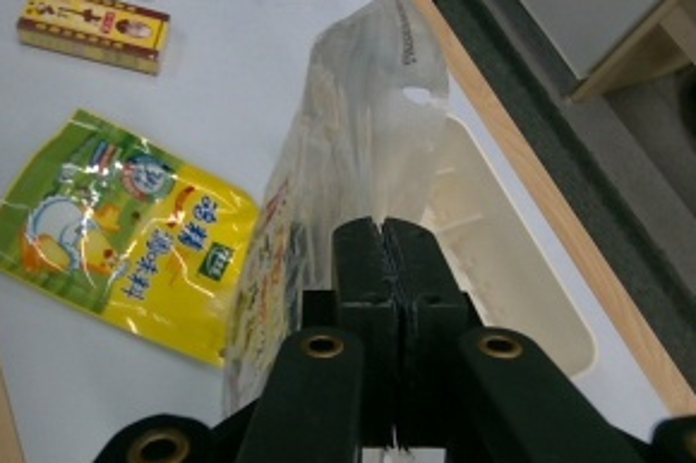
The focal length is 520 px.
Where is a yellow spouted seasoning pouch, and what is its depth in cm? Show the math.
Position in the image: (118, 231)
Endpoints: (94, 312), (171, 155)
Apparent size = sqrt((171 - 94)^2 + (312 - 155)^2) = 175 px
Real size: about 14.0 cm
Depth = focal length * real size / apparent size = 520 * 14.0 / 175 = 41.6 cm
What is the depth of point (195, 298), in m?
0.396
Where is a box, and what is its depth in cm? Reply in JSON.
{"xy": [73, 22], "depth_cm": 46.3}
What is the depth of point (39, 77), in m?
0.457
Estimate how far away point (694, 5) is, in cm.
123.9
